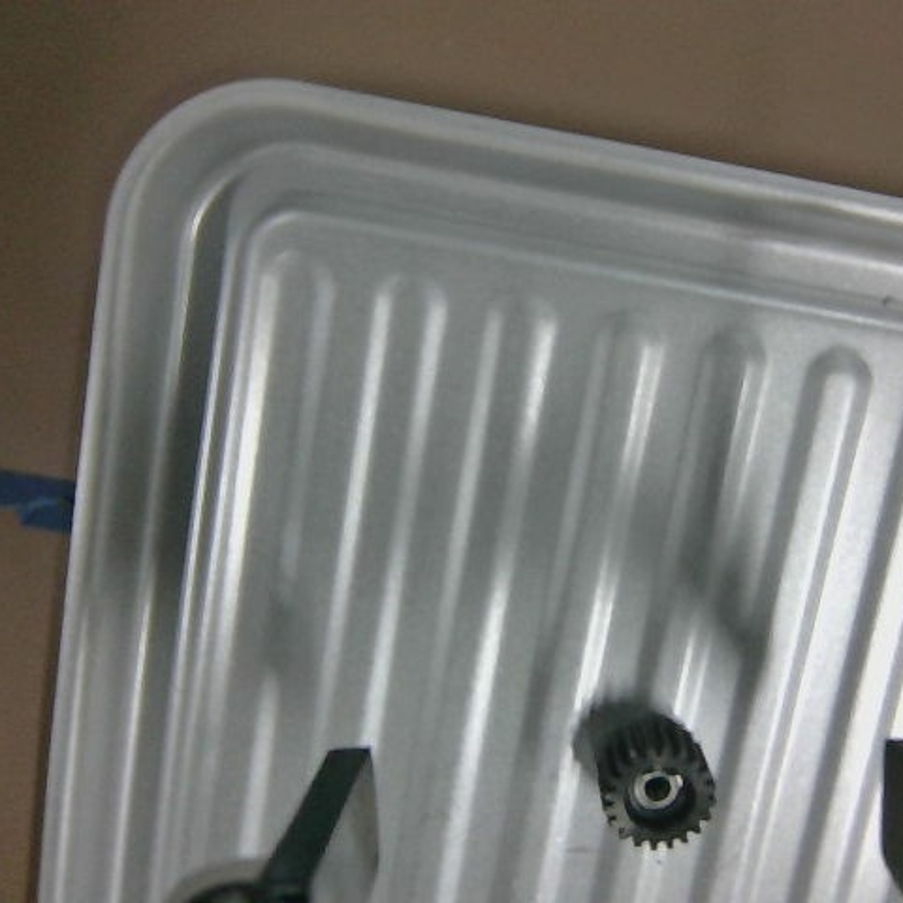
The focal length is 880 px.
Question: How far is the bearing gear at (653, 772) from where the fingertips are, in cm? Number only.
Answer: 0.8

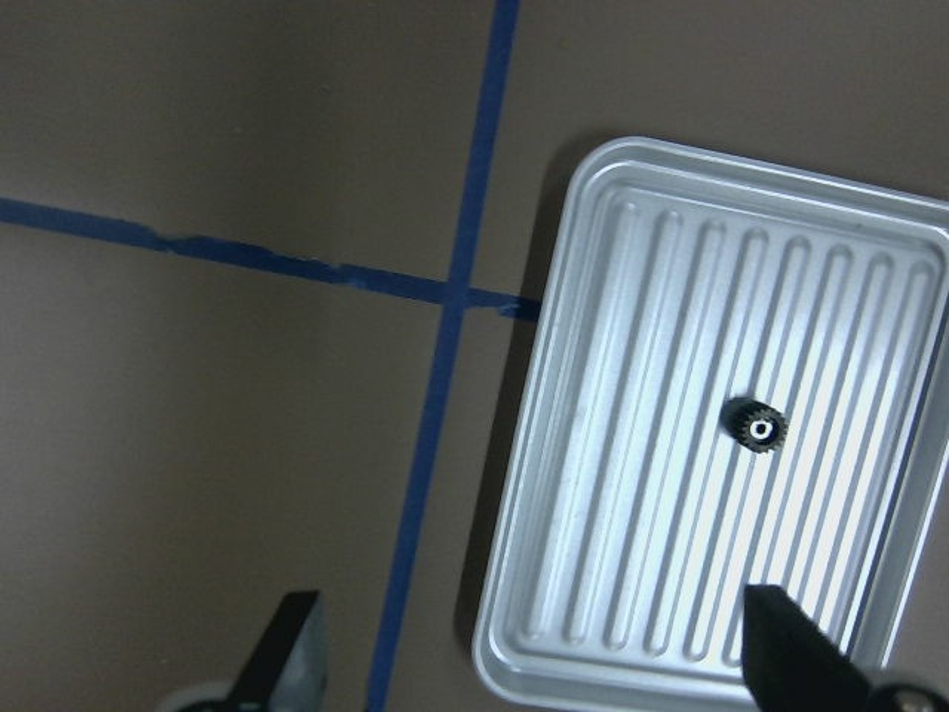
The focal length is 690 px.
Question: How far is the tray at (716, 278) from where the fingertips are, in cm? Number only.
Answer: 20.0

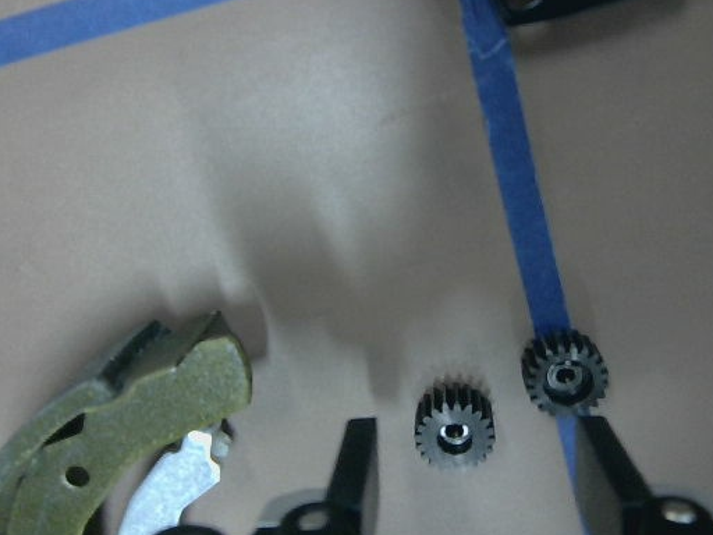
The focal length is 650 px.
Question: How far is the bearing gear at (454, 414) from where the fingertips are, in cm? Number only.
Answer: 1.5

